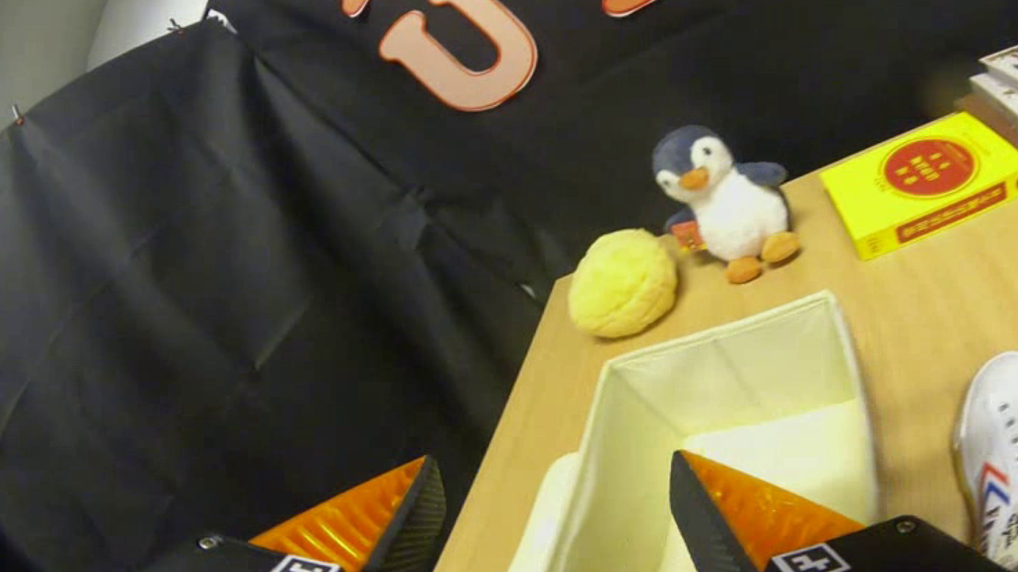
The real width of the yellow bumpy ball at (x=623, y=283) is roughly 5.6 inches.
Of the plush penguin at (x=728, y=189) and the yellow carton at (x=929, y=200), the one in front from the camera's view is the yellow carton.
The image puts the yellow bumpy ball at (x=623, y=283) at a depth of 22.7 inches.
